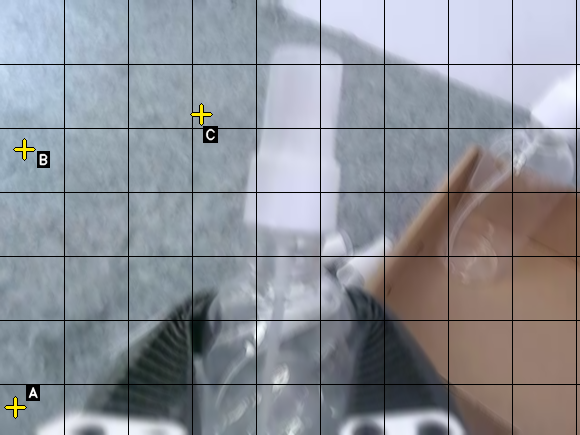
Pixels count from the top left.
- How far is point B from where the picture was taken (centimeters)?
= 29.1
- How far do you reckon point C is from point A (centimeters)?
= 22.3
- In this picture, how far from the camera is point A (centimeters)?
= 19.5
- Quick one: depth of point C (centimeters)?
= 32.2
